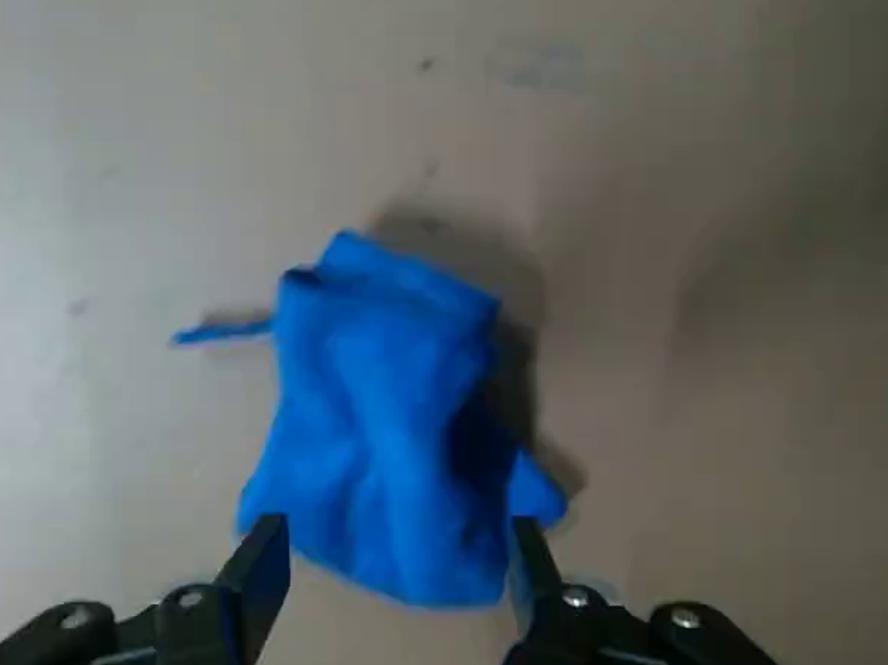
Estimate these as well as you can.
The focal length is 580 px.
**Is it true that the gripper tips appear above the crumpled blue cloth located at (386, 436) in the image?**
No.

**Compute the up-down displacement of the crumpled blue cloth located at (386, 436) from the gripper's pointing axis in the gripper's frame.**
Shift 0.5 inches up to line up.

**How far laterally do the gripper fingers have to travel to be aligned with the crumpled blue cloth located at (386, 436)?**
It's 0.3 inches to the left.

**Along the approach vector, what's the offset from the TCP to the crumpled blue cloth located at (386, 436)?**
1.9 inches ahead.

